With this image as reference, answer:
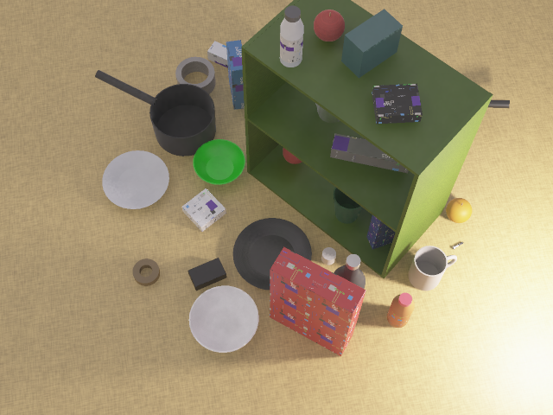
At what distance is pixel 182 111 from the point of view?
2215 mm

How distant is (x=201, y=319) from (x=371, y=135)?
2.165 feet

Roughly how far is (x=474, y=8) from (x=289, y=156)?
776 mm

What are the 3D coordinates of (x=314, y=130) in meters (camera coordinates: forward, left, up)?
(1.879, -0.089, 0.178)

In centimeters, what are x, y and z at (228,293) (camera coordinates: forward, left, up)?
(195.1, 11.6, -20.8)

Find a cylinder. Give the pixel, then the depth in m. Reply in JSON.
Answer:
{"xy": [328, 256], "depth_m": 1.995}

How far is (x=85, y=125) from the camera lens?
7.205 feet

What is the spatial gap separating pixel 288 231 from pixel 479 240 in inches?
19.21

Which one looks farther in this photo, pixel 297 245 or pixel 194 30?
pixel 194 30

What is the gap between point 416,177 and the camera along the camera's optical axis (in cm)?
154.4

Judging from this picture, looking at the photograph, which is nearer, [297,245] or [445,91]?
[445,91]

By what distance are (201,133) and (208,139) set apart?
0.196 feet

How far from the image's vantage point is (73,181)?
2118 millimetres

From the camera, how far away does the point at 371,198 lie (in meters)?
1.801

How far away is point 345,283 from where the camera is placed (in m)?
1.669

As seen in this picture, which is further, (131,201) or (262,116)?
(131,201)

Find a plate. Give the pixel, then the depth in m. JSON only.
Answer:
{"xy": [135, 180], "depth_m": 2.117}

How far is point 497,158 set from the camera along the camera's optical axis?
2161 mm

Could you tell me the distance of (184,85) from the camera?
7.041 ft
